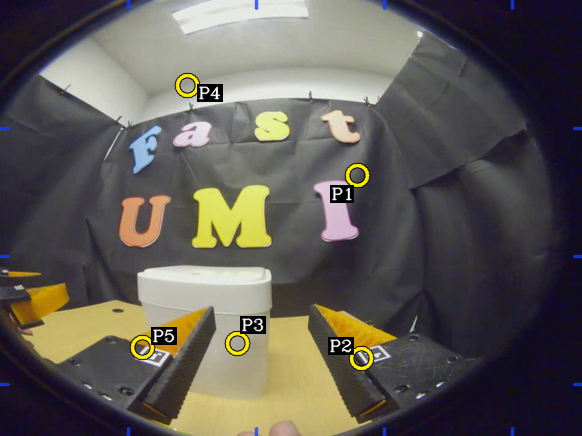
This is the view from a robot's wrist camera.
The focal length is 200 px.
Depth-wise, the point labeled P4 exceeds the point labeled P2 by 129.4cm.
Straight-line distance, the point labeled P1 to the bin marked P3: 85.7cm.
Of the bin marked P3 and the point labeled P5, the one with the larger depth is the bin marked P3.
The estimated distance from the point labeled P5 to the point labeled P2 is 10.7cm.
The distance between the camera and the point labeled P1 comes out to 84.9cm.
